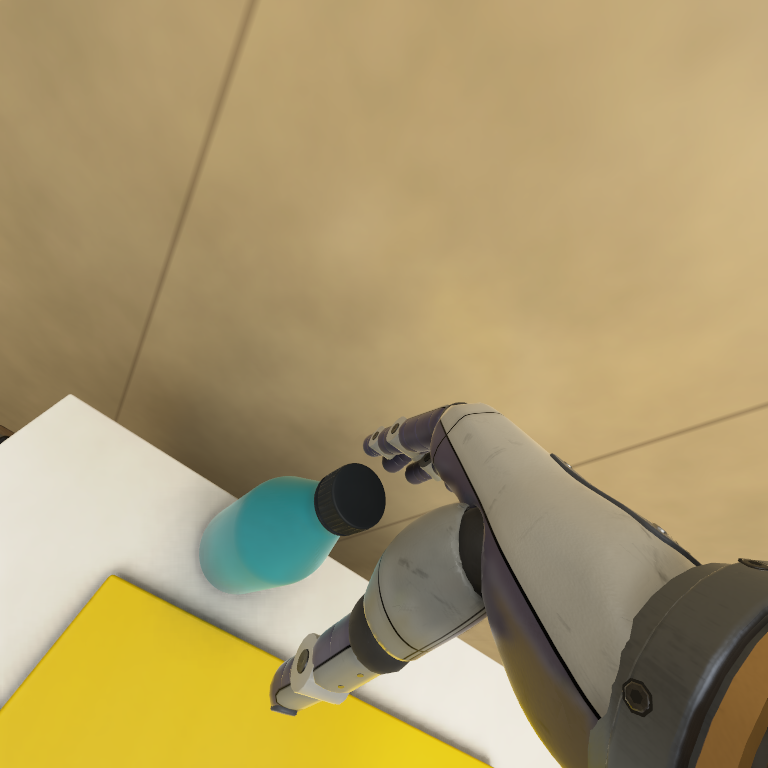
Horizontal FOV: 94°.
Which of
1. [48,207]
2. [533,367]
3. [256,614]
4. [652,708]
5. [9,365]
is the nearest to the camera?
[652,708]

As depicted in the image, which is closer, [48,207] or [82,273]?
[48,207]

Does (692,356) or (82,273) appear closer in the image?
(692,356)

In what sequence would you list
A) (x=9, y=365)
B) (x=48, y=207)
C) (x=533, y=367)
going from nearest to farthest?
(x=533, y=367) < (x=48, y=207) < (x=9, y=365)

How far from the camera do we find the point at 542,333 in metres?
0.295

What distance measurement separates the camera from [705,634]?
4.9 cm

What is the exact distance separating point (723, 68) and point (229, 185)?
315 mm

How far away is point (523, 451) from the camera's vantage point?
102 mm

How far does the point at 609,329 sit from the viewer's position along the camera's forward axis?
0.908ft

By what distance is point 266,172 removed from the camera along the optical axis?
0.273 m

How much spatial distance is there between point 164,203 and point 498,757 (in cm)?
58.7

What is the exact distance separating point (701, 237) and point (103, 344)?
63.9 centimetres

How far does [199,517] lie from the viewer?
0.871 feet

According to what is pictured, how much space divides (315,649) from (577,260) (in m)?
0.273

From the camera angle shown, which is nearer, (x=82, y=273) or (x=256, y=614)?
(x=256, y=614)

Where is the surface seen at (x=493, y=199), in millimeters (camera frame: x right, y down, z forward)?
(75, -126, 242)

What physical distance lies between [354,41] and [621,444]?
0.386 meters

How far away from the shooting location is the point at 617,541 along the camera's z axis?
0.068 m

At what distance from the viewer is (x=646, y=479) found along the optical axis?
0.366 m

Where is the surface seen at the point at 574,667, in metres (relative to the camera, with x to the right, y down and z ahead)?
(0.031, 0.046, 0.058)

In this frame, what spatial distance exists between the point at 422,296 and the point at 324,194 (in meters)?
0.110

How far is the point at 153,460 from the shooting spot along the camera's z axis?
0.264 metres

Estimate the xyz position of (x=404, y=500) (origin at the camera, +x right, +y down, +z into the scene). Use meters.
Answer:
(0.030, 0.172, 0.525)
